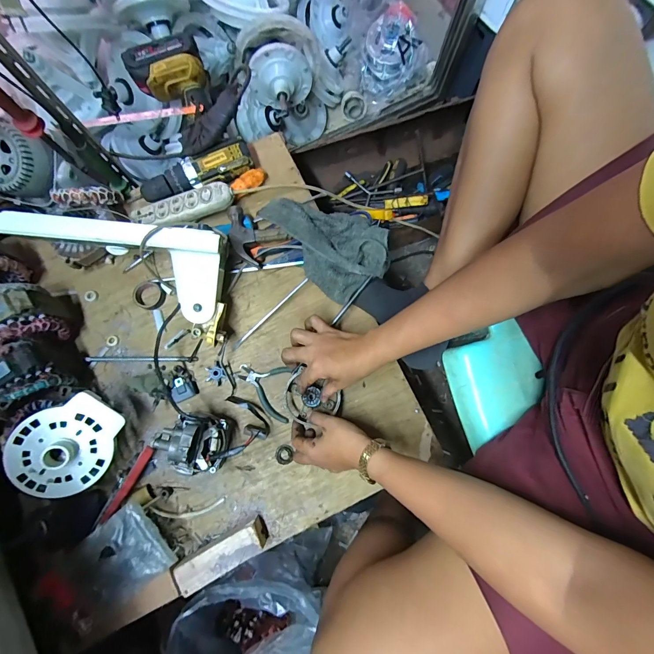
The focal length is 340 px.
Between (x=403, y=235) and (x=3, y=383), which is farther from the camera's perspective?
(x=403, y=235)

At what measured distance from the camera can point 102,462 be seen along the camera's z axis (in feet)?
1.488

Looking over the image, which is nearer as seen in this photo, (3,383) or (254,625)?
(3,383)

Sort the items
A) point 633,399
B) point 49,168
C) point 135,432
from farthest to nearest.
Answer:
point 49,168
point 135,432
point 633,399

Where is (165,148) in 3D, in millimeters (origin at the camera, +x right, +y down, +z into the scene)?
(-332, -366, 689)

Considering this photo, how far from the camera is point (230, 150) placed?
0.557 meters

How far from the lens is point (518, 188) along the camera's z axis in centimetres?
39.6

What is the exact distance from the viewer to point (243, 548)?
46.6 cm

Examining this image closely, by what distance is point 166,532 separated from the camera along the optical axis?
1.612ft

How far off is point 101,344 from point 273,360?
285 mm

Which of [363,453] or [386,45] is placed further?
[386,45]

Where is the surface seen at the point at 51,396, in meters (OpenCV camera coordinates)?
(-0.389, 0.098, 0.474)

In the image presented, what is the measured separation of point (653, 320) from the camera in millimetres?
224

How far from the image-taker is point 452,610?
0.319m

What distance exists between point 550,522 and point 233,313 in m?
0.483

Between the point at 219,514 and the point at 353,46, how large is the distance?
97.5 centimetres

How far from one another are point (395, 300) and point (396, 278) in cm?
38.0

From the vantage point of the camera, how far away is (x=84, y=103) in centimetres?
62.7

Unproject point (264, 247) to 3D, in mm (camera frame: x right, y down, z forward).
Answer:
(-105, -134, 567)

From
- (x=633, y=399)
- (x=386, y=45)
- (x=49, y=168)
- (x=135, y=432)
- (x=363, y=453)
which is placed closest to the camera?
(x=633, y=399)

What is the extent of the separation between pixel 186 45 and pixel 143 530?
0.711 m

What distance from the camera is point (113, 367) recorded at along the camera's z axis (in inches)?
21.34

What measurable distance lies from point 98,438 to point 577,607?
1.740ft
